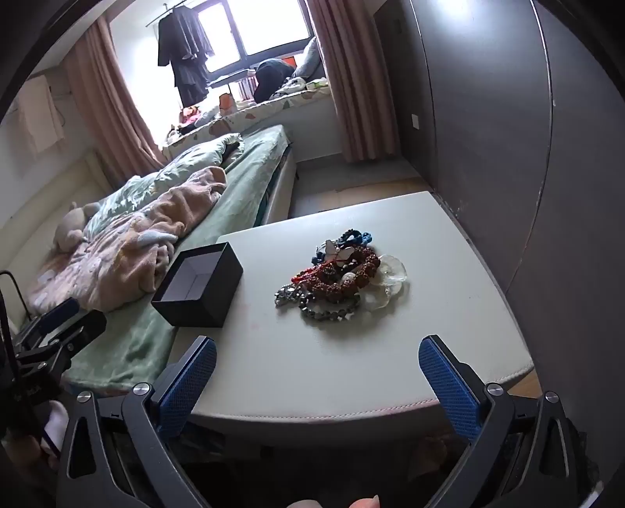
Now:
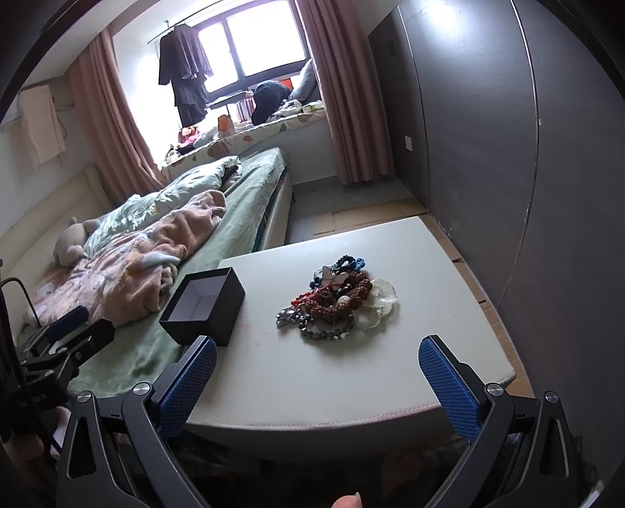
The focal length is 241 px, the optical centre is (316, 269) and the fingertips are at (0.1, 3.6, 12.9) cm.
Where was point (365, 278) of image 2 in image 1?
[372, 254]
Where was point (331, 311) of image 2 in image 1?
[335, 289]
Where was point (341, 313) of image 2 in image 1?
[345, 292]
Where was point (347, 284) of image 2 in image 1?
[352, 260]
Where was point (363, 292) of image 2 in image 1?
[370, 269]
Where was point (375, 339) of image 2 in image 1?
[384, 321]
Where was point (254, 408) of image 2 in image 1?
[251, 396]
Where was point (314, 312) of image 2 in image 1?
[316, 290]
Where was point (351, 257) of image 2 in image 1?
[357, 231]
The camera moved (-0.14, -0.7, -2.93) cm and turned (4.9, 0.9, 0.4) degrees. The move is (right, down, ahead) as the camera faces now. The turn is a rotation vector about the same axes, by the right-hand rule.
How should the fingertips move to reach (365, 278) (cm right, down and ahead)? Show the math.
Same point in image 1: (372, 254)
Lens distortion: small
With the camera's turn undone = (372, 254) rotated by (-4.9, -0.9, -0.4) degrees = (368, 274)
Disparity in y = 274 − 278 = -4 px, too small to triangulate
Estimated depth ≈ 33.4 cm
Right of the camera = (x − centre x) × depth / focal length = (365 − 316) × 33.4 / 241 = 6.8 cm
Down from the camera = (y − centre y) × depth / focal length = (278 − 269) × 33.4 / 241 = 1.2 cm
From the fingertips = (right, down, depth) − fingertips = (6.8, 1.2, 33.4) − (0.1, 3.6, 12.9) = (6.7, -2.4, 20.5) cm
Is that point where the fingertips would close? no
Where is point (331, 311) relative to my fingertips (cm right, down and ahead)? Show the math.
Same point in image 1: (335, 289)
Lens distortion: small
With the camera's turn undone = (335, 289) rotated by (-4.9, -0.9, -0.4) degrees = (332, 310)
Disparity in x = 332 − 331 = 1 px, too small to triangulate
Estimated depth ≈ 29.5 cm
Right of the camera ≈ 1.9 cm
Down from the camera ≈ 5.3 cm
From the fingertips = (right, down, depth) − fingertips = (1.9, 5.3, 29.5) − (0.1, 3.6, 12.9) = (1.8, 1.7, 16.6) cm
Is that point where the fingertips would close? no
